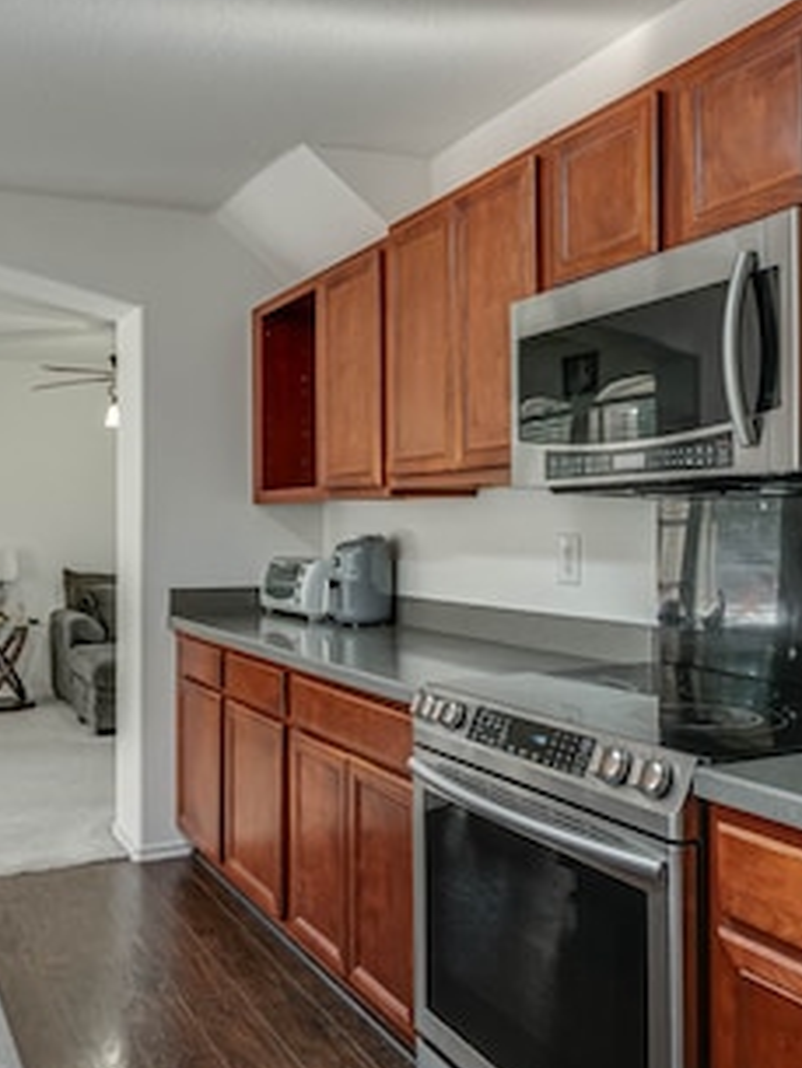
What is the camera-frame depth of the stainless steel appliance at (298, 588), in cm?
371.6
